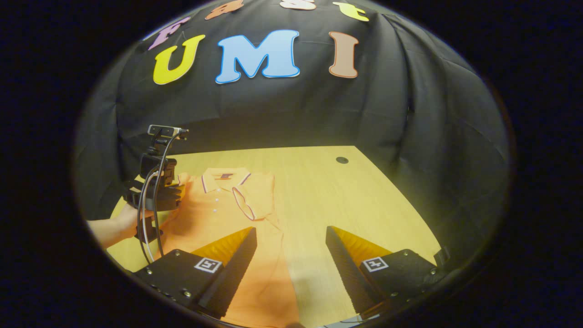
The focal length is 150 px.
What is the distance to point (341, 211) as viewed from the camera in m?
0.342

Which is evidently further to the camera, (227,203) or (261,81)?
(261,81)

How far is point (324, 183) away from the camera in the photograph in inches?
17.17

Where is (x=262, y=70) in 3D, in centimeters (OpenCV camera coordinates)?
(-12.4, -45.5, 46.7)

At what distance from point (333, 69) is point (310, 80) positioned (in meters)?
0.125

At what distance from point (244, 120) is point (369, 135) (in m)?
0.586

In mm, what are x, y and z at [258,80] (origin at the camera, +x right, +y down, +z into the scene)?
(-137, -406, 489)

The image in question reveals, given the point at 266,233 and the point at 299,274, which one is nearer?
the point at 299,274

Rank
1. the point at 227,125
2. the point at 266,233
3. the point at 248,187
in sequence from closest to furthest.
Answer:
the point at 266,233
the point at 248,187
the point at 227,125

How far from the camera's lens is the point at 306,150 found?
0.621 m

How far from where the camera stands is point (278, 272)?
20.7 centimetres

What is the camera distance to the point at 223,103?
51.5cm

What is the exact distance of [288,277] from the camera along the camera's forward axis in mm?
198

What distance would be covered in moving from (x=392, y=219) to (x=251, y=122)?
2.106 feet

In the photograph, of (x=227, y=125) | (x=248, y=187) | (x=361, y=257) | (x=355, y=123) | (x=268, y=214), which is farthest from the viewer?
(x=355, y=123)

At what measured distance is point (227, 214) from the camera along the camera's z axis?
31.7cm

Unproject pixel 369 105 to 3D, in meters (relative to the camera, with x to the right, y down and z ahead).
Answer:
(0.363, -0.330, 0.561)

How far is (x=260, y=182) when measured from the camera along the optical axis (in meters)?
0.415

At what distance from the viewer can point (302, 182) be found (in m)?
0.441

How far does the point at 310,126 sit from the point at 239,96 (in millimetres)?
344

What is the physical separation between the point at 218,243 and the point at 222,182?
34.8 centimetres

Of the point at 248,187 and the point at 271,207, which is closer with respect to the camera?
the point at 271,207

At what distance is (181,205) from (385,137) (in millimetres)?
875
